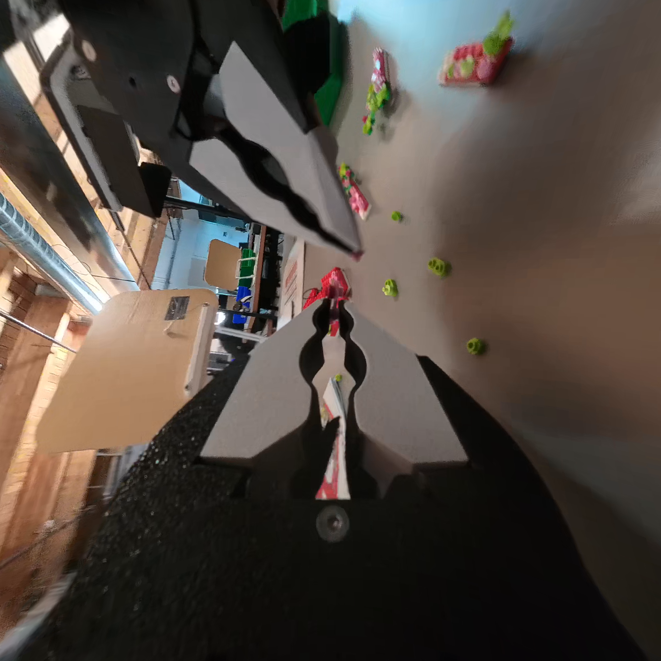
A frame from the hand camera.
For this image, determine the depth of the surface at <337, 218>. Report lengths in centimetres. 14.8 centimetres
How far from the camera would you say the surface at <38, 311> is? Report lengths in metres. 3.740 metres
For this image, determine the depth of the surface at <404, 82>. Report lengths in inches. 9.4 inches
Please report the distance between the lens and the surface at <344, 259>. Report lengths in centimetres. 32.5 centimetres
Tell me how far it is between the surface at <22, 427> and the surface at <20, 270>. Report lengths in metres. 1.934 metres
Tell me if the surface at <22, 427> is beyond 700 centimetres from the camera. No
